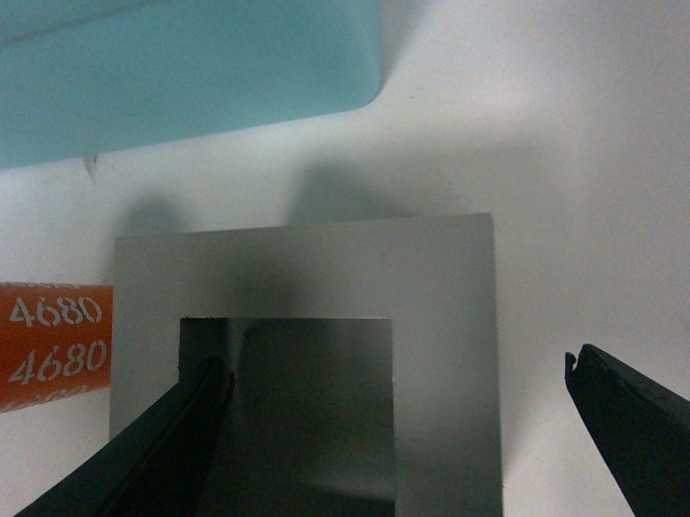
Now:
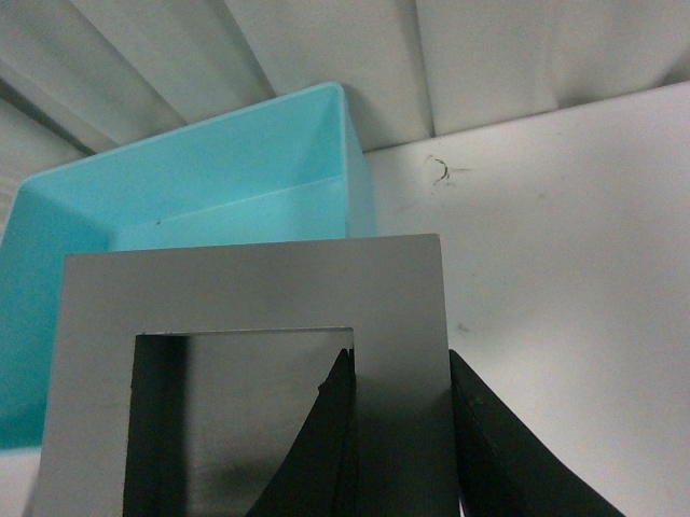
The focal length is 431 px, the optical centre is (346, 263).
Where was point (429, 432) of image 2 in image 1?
moved
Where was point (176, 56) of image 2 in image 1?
out of view
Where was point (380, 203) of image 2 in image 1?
out of view
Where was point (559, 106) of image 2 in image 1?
out of view
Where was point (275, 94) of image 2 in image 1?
out of view
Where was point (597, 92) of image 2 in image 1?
out of view
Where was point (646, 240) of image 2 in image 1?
out of view
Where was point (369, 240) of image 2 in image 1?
moved
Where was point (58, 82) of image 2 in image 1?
out of view
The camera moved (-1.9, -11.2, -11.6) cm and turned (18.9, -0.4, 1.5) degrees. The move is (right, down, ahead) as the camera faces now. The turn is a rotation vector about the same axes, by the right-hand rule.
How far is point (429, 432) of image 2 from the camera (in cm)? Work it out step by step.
In image 1: it moved, so can't triangulate
Estimated depth ≈ 8.5 cm
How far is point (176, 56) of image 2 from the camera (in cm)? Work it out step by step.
In image 1: out of view, so can't triangulate
Estimated depth ≈ 29.0 cm
